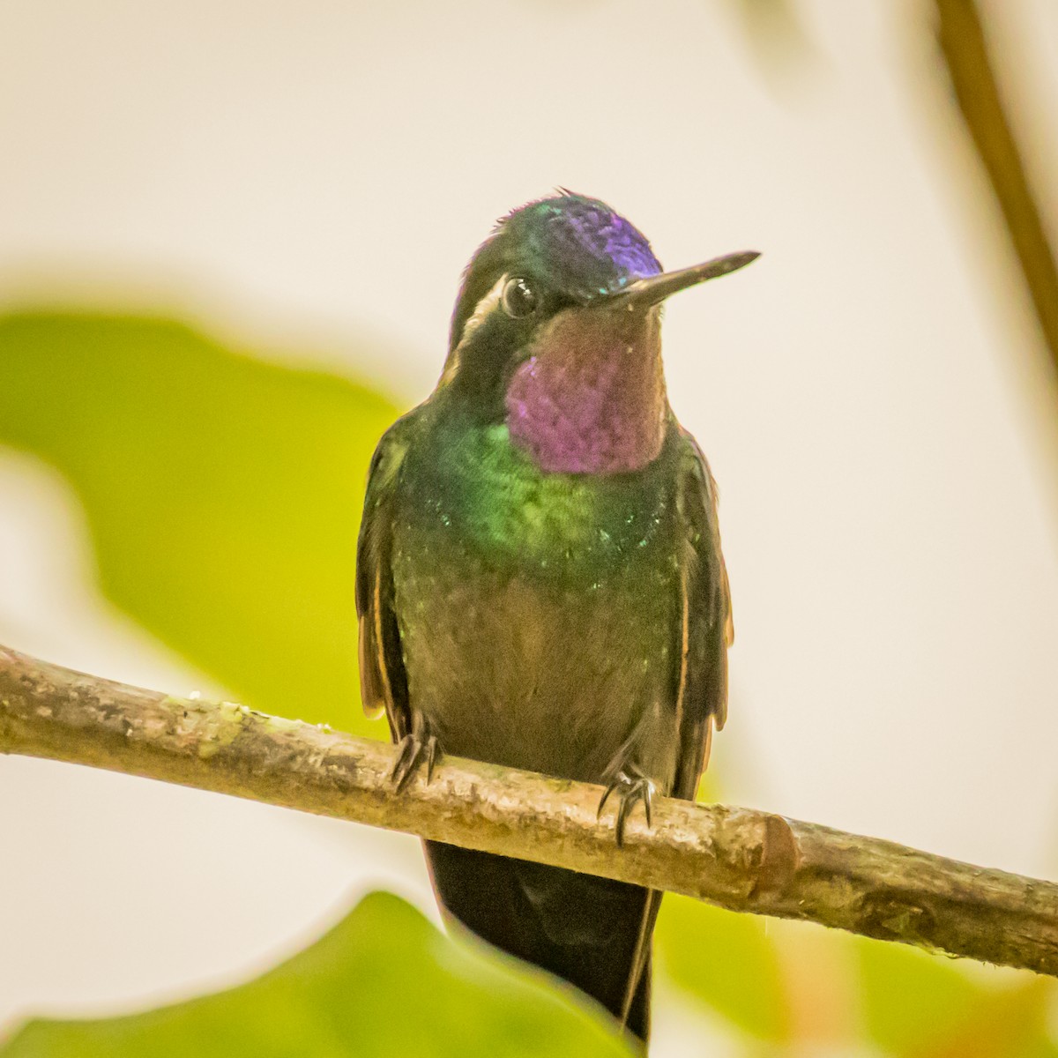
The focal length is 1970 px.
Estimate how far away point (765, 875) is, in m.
0.159
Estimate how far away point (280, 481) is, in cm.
18.9
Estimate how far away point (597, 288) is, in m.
0.186
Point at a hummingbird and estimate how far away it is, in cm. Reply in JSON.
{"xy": [552, 577], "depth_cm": 19.3}
